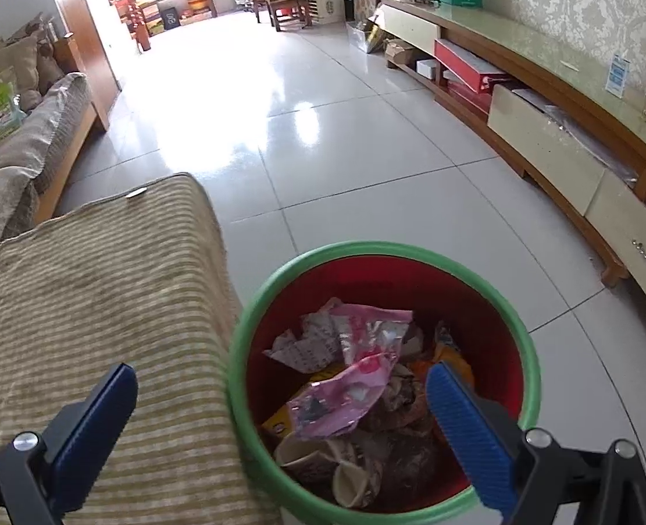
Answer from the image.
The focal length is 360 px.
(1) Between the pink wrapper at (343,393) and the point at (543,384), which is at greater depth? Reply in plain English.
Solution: Of the pink wrapper at (343,393) and the point at (543,384), the more remote from the camera is the point at (543,384).
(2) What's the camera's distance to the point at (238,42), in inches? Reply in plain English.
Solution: Looking through the camera, the point at (238,42) is about 92.6 inches away.
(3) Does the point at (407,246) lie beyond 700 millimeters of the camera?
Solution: no
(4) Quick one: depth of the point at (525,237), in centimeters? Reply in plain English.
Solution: Seen from the camera, the point at (525,237) lies at a depth of 89.2 centimeters.
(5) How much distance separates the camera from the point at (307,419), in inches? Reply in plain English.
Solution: The camera sees the point at (307,419) at a depth of 9.0 inches.
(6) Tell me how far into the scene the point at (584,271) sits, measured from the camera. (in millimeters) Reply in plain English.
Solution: The point at (584,271) is at a depth of 799 millimeters.
